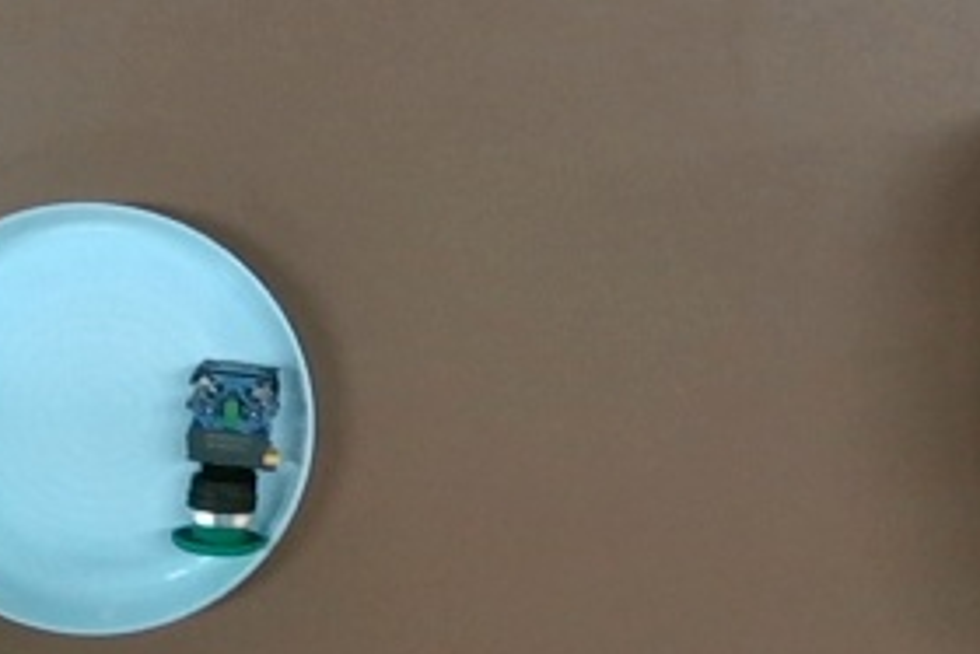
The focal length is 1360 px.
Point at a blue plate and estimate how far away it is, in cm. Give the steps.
Position in the image: (36, 351)
Endpoints: (91, 204), (91, 634)
Span in the image = 634 − 204 = 430 px
Physical span ≈ 18.5 cm
Depth = focal length × physical span ÷ span in the image = 1360 × 18.5 ÷ 430 = 58.5 cm
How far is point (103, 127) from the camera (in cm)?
57.7
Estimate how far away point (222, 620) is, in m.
0.601
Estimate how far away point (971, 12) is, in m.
0.595
